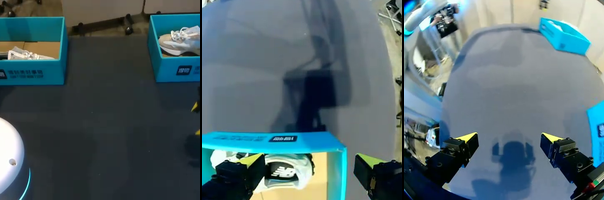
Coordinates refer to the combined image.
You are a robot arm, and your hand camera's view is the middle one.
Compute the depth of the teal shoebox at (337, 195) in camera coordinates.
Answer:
7.9 in
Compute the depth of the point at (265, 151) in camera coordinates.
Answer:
7.2 in
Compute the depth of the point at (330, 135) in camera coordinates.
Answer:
10.9 in
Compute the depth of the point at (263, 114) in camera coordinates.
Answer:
12.9 in
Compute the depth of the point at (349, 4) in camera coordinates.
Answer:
14.0 in
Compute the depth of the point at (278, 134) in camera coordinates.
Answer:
11.8 in
